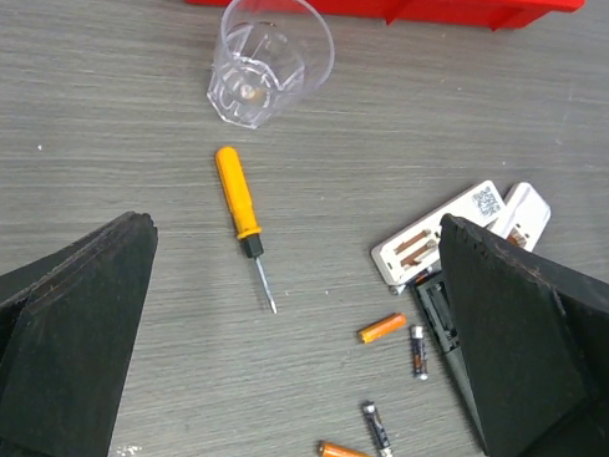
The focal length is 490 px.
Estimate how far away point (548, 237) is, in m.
0.507
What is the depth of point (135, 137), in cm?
36.8
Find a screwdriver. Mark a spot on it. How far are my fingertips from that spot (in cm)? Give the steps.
Where the fingertips would meet: pixel (296, 229), depth ≈ 14.9 cm
Screwdriver: pixel (229, 169), depth ≈ 37.5 cm
Forward = object depth - fingertip depth = 37.5 - 14.9 = 22.6 cm
Right of the fingertips ≈ -5.6 cm
Down from the fingertips ≈ -1.8 cm
Total distance = √(forward² + right² + down²) = √(22.6² + (-5.6)² + (-1.8)²) = 23.4 cm
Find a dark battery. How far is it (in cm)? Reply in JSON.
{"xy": [369, 409], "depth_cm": 37.2}
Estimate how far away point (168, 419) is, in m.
0.322
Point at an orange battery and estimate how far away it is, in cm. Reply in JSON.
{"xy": [396, 321], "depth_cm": 40.0}
